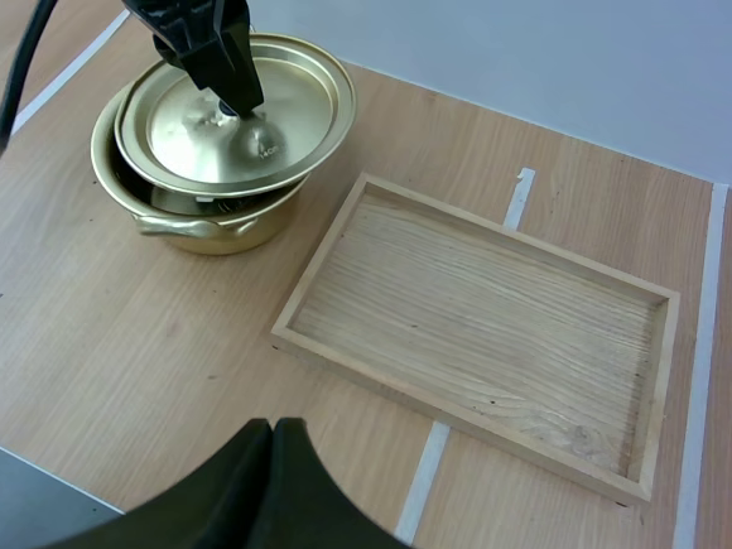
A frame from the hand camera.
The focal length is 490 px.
> If you covered the half of the photo that doesn't show the part of the tray located at (480, 317), which half would stay visible, left or right?
right
> Which vertical line of a 3x3 composition grid lies closer to the tray located at (480, 317): left or right?
right
